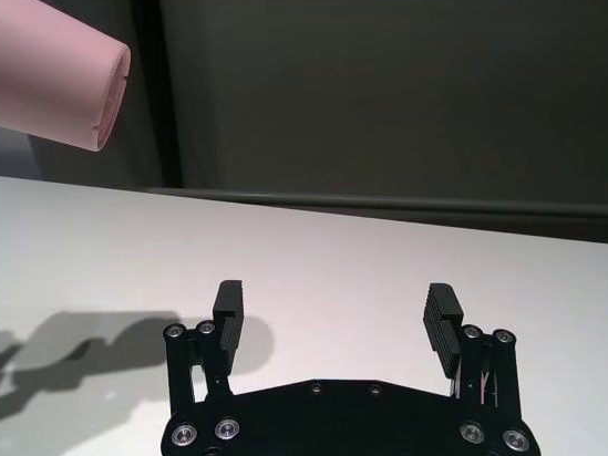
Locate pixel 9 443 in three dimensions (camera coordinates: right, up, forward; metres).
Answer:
(-0.163, -0.119, 0.236)

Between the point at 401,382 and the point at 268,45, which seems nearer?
the point at 401,382

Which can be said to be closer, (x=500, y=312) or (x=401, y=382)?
(x=401, y=382)

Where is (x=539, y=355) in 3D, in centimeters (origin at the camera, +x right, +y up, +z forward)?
(15.9, -8.6, 28.8)

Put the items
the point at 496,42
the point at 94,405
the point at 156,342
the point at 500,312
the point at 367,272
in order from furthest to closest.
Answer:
1. the point at 496,42
2. the point at 367,272
3. the point at 500,312
4. the point at 156,342
5. the point at 94,405

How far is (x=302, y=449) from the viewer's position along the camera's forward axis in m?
0.099

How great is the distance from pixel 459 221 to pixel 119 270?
2.175ft

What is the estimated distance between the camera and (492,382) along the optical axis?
0.130 meters

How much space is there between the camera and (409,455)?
3.85 inches

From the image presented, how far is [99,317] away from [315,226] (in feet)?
0.709

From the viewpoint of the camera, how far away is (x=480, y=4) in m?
0.773

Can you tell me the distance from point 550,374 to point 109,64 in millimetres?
305

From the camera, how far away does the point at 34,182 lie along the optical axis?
0.554 meters

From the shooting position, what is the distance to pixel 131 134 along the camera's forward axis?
88.5 centimetres

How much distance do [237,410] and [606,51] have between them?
0.952 metres

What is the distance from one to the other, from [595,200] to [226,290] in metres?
1.006

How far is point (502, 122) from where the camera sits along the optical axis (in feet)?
2.839

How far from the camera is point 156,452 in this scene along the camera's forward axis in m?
0.230

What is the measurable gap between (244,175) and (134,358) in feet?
2.378

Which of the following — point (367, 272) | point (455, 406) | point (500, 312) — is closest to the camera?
point (455, 406)

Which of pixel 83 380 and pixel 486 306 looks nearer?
pixel 83 380

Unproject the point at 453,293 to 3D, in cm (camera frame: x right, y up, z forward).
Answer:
(5.7, -2.5, 16.5)

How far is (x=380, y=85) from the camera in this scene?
85.5cm
